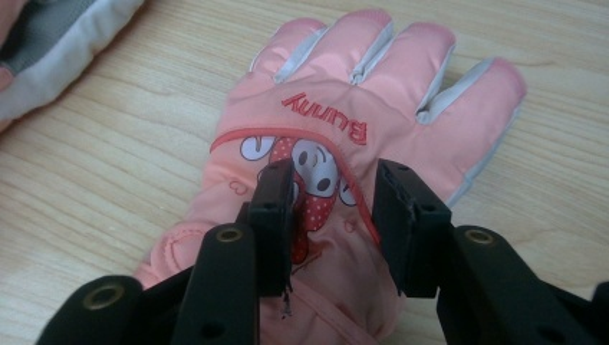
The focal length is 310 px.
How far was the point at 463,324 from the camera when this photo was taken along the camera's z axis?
0.062m

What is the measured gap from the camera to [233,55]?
0.166m

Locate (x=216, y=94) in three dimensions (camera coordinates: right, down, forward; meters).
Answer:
(-0.044, -0.039, 0.157)

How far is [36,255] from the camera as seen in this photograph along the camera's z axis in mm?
127

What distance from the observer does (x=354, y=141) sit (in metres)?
0.108

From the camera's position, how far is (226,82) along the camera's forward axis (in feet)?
0.523

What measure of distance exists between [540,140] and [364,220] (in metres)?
0.119

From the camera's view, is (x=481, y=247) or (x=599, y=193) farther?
(x=599, y=193)

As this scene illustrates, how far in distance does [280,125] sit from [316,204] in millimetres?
32

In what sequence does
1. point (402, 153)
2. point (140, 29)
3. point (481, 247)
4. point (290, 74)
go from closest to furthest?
1. point (481, 247)
2. point (402, 153)
3. point (290, 74)
4. point (140, 29)

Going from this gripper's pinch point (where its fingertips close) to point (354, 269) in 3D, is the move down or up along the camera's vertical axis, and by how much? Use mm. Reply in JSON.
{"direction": "down", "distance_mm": 23}

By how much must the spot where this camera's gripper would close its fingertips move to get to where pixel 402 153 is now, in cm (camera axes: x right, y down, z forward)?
(2.7, -1.4, 0.2)

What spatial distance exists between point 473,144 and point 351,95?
0.048 metres

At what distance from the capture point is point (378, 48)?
0.136 meters

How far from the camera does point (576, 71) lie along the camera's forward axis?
0.565 feet

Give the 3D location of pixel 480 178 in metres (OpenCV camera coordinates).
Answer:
(0.083, 0.003, 0.147)

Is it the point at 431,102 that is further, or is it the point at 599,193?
the point at 599,193

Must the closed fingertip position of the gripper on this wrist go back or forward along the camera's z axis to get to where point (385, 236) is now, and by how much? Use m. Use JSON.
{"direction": "back", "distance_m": 0.024}

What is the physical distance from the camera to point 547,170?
150 mm

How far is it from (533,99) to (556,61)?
0.108 feet

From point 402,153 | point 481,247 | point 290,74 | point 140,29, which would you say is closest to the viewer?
point 481,247

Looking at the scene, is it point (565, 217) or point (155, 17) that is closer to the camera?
point (565, 217)

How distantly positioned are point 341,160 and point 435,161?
0.037 metres

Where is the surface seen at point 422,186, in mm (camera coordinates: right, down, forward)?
(31, 4, 82)

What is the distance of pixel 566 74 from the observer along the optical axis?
0.171m

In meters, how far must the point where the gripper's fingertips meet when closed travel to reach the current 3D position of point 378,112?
0.034

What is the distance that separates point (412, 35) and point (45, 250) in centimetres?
18.0
